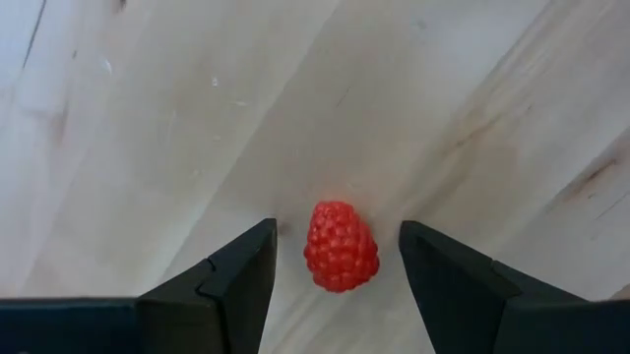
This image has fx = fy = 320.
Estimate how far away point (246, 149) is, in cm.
10.1
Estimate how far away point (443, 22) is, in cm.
8.8
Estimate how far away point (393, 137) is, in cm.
9.7
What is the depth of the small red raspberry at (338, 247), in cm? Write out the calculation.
True size ~ 3.0 cm
Edge pixels: (321, 201), (354, 288)
Size in the image = sqrt((354 - 321)**2 + (288 - 201)**2) = 93 px
Depth = focal length * true size / size in the image = 320 * 3.0 / 93 = 10.3 cm
